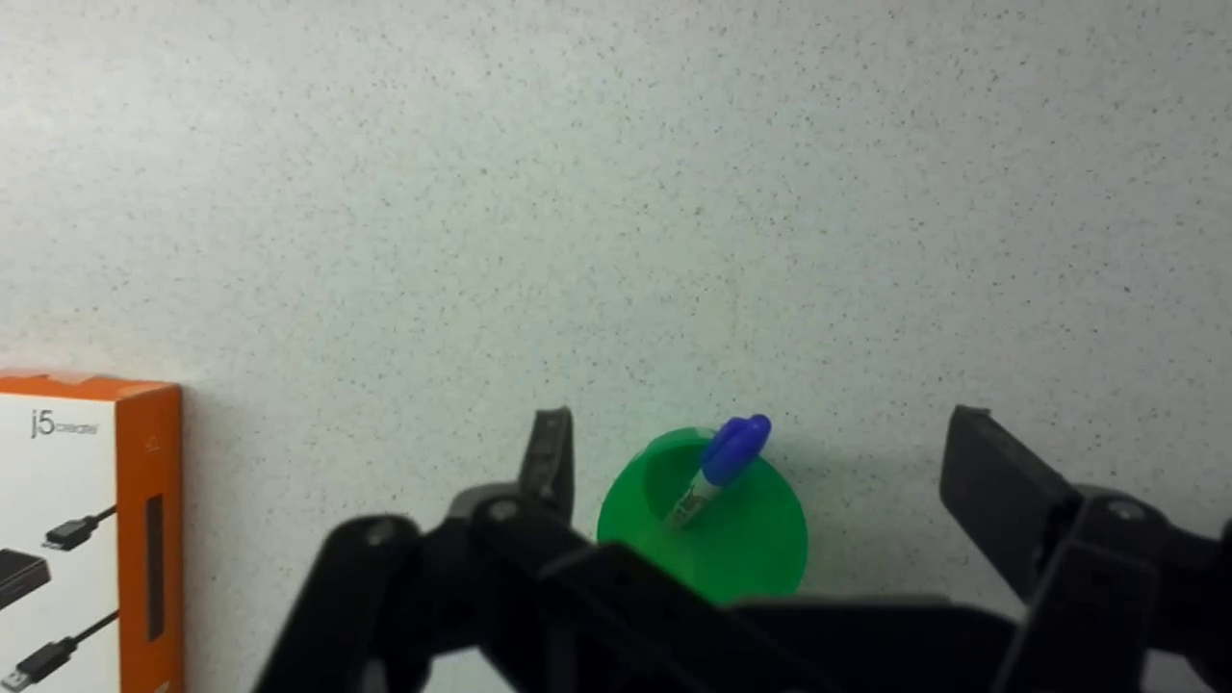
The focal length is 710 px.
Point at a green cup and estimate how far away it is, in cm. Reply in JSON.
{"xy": [737, 551], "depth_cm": 26.4}
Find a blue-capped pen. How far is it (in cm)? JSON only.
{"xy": [737, 444], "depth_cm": 22.6}
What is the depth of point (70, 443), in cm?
31.8
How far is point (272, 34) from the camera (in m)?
0.332
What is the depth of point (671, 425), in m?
0.342
